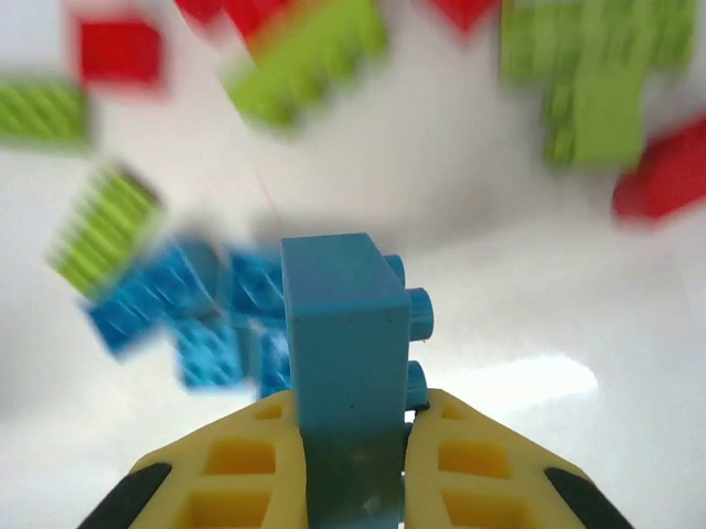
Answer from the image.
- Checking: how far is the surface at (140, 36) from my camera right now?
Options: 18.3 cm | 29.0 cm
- 18.3 cm
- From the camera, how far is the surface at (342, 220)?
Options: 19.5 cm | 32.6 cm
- 19.5 cm
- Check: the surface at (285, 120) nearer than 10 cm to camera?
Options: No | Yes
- No
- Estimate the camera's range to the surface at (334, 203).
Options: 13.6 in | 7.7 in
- 7.7 in
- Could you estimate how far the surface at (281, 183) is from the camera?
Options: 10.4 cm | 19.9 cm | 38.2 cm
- 19.9 cm
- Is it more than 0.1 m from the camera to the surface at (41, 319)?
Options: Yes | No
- Yes
